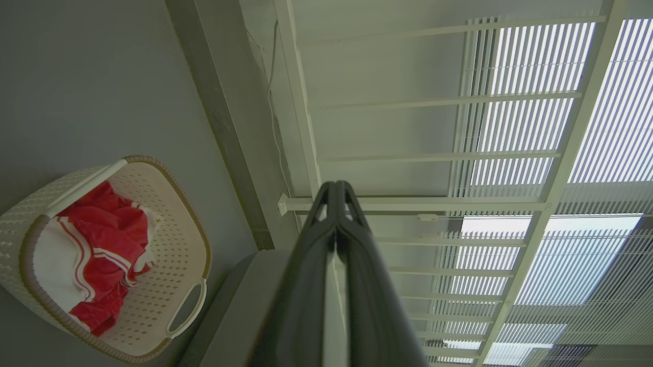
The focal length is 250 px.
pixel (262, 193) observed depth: 88 centimeters
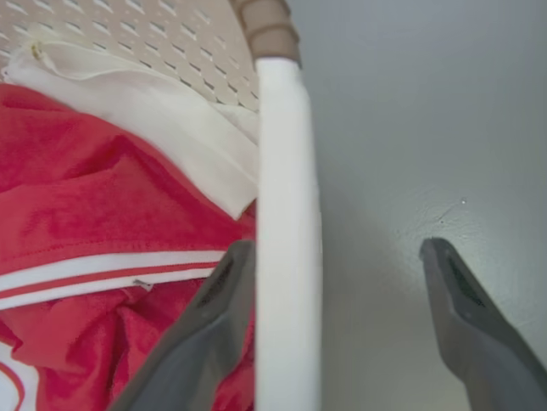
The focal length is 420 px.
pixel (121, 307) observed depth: 18 centimeters
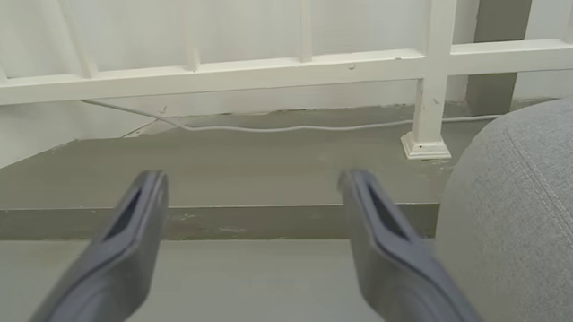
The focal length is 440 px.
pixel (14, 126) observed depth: 86 centimeters
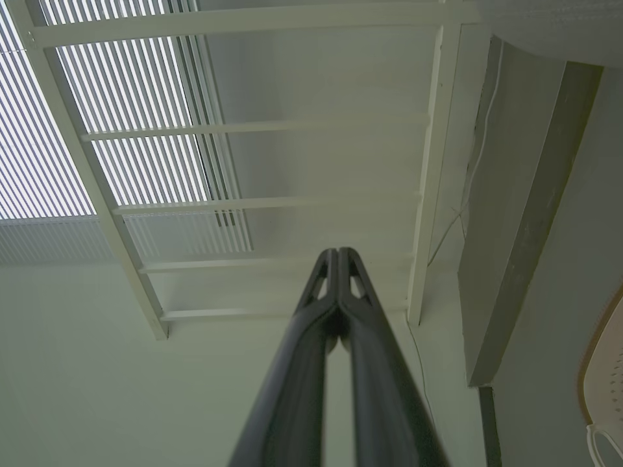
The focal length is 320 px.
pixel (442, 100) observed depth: 68 centimeters
